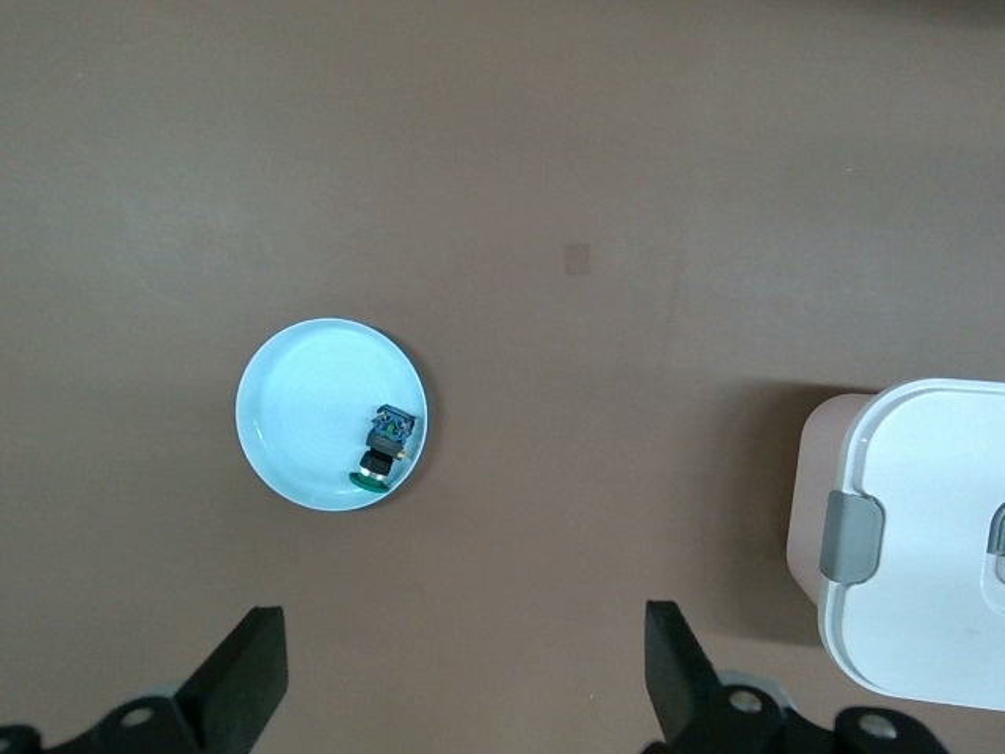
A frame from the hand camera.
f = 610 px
| farthest of the small blue-and-green component at pixel (387, 443) and the white lidded box at pixel (925, 550) | the small blue-and-green component |
| distance camera to the light blue plate at pixel (299, 410) | 23.5 inches |
| object width the light blue plate at pixel (299, 410) | 7.3 inches |
